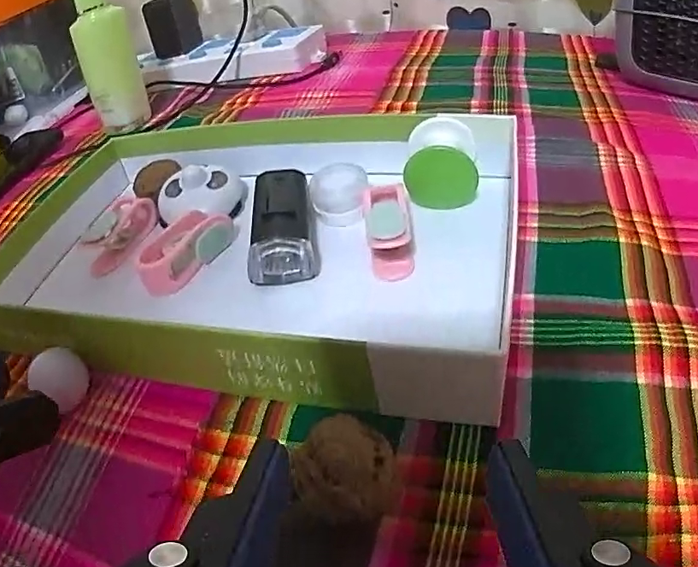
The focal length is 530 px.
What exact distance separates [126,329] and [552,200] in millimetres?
194

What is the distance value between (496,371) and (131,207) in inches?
7.96

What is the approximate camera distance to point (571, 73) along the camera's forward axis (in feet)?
1.201

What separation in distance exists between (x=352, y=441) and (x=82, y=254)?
0.696 ft

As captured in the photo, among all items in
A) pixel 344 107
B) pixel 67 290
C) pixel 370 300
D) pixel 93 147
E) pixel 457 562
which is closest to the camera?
pixel 457 562

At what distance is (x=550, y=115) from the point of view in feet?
0.996

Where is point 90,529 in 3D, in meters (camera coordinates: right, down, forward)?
(-0.088, 0.079, 0.146)

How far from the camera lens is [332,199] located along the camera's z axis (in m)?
0.233

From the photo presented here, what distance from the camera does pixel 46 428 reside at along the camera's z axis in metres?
0.149

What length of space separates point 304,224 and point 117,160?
16.3cm

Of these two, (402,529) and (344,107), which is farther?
(344,107)

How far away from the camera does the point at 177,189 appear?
259 mm

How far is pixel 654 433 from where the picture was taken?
13.8cm

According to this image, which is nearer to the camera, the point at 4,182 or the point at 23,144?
the point at 4,182

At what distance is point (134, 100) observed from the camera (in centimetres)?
39.9

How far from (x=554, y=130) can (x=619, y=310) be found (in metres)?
0.151

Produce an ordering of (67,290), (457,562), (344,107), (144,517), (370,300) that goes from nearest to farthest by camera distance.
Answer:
(457,562)
(144,517)
(370,300)
(67,290)
(344,107)

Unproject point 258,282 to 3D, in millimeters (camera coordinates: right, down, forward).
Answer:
(-37, -1, 215)

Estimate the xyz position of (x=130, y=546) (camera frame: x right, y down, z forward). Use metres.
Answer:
(-0.070, 0.081, 0.140)

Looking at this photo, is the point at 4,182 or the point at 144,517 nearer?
the point at 144,517

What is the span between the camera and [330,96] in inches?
14.75

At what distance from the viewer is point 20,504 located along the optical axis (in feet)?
0.511

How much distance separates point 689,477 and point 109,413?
20.1cm
